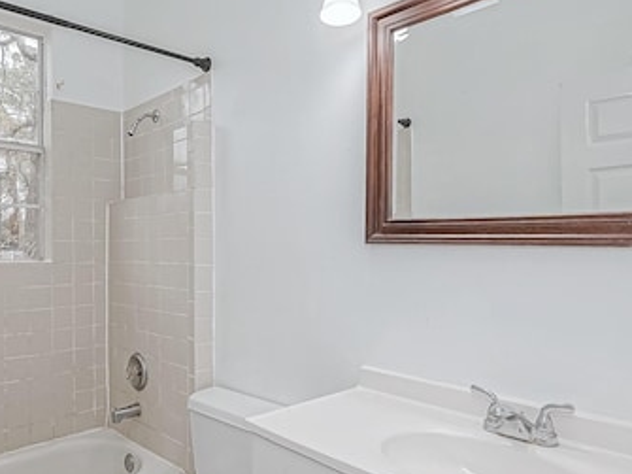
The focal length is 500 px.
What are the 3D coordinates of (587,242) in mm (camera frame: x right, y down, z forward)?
(553, 12, 1206)

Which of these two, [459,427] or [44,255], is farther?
[44,255]

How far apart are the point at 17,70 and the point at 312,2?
57.4 inches

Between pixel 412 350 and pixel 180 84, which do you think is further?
pixel 180 84

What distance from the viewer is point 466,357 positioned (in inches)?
54.4

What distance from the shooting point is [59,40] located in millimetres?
2258

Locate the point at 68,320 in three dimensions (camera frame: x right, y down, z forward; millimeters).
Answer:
(-1203, 405, 2262)

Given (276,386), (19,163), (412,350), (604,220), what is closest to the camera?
(604,220)

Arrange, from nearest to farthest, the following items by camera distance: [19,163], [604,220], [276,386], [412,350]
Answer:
[604,220]
[412,350]
[276,386]
[19,163]

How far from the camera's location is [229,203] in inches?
77.7

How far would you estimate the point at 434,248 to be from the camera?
1452mm

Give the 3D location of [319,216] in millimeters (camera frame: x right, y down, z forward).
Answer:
(-3, -68, 1686)

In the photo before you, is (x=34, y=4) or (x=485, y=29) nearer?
(x=485, y=29)

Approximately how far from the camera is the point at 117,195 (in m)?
2.49

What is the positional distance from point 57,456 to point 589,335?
83.3 inches

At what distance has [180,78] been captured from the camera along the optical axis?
217 cm

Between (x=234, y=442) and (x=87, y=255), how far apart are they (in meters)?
1.23

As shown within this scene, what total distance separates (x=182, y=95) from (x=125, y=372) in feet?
4.37

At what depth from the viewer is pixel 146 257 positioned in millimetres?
2202

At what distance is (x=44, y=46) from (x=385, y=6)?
5.57ft

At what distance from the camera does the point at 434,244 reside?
4.73 feet

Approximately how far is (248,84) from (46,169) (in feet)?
3.63

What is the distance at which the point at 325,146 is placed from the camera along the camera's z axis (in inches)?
65.6
